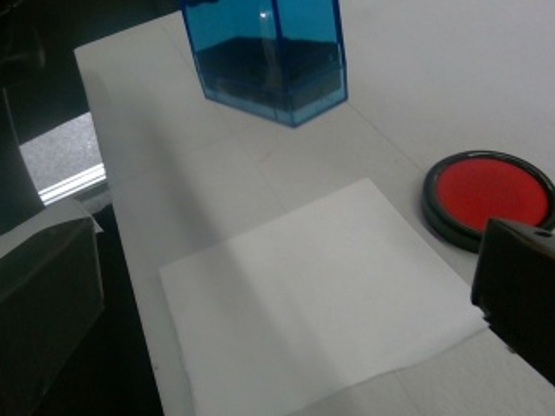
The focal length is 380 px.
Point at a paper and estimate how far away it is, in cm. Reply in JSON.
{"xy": [318, 304], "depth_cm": 20.4}
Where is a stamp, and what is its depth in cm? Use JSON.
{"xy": [493, 193], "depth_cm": 21.2}
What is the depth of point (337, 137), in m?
0.28
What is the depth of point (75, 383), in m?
0.20
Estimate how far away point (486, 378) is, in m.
0.17
